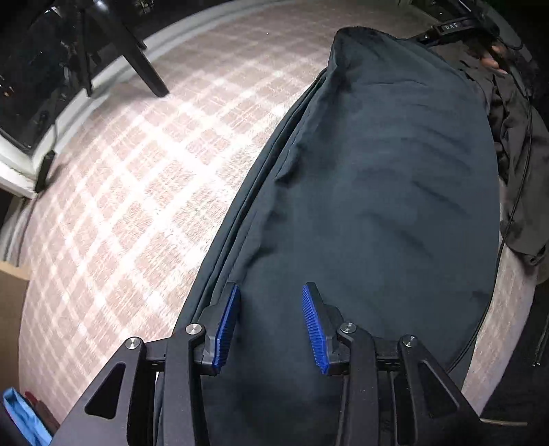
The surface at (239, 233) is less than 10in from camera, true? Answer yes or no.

Yes.

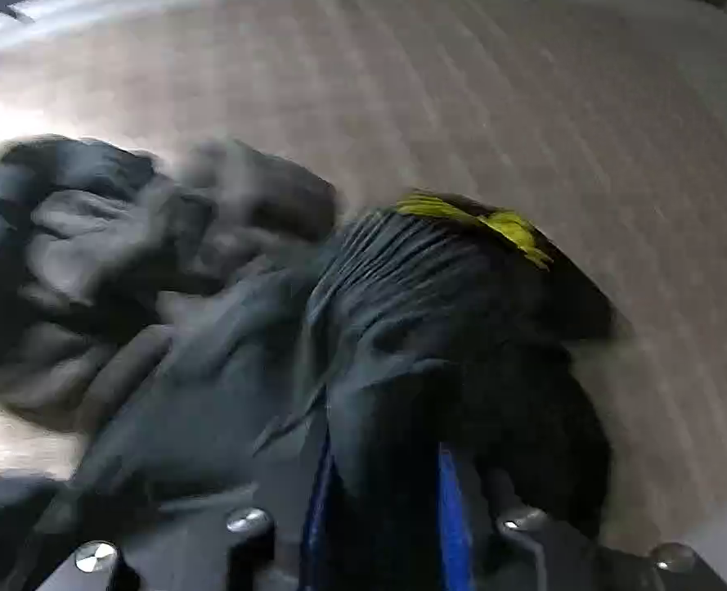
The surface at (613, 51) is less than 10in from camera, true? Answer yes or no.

No.

